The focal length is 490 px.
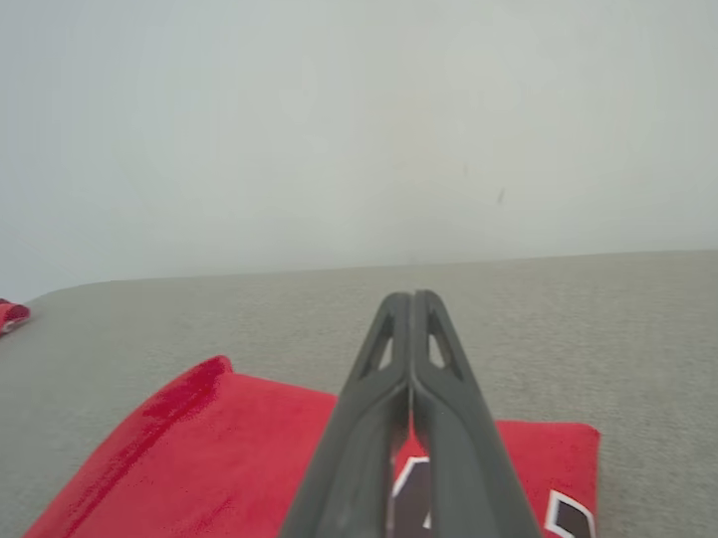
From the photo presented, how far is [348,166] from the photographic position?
0.571 metres

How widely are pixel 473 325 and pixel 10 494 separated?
284 millimetres

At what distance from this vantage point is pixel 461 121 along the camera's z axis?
0.495 metres

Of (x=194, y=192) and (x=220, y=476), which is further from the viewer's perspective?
(x=194, y=192)

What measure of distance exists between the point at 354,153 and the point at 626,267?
0.336 m

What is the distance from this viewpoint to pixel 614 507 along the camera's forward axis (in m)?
0.168

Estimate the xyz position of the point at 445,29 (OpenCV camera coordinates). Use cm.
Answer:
(8.2, -22.6, 46.0)

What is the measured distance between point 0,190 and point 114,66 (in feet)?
1.157

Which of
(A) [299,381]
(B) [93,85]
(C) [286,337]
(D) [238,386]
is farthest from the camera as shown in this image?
(B) [93,85]

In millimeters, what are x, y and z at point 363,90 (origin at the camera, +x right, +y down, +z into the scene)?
(7, -187, 522)

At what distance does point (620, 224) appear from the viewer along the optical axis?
1.544 ft

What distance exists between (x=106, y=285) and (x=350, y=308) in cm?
35.5

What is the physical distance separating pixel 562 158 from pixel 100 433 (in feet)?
1.459

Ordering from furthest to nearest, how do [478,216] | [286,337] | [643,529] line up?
[478,216] > [286,337] > [643,529]

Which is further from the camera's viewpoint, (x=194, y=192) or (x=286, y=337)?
(x=194, y=192)

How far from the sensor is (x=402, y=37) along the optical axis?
1.576 ft

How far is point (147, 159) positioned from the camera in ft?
2.257

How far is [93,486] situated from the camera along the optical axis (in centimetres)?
22.5

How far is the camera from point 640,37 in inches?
15.54

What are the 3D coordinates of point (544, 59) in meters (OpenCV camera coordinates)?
(0.170, -0.194, 0.436)

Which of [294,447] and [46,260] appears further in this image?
[46,260]

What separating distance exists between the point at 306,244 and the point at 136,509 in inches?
18.05

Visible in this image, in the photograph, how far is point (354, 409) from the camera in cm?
7.5
